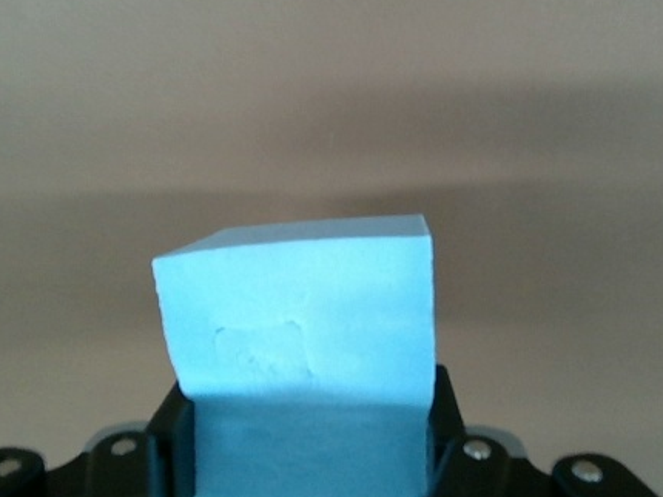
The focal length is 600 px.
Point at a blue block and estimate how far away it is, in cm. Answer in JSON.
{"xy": [299, 324], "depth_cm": 13.0}
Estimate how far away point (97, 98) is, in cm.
24.5
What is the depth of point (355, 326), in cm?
13.0
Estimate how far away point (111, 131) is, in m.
0.249
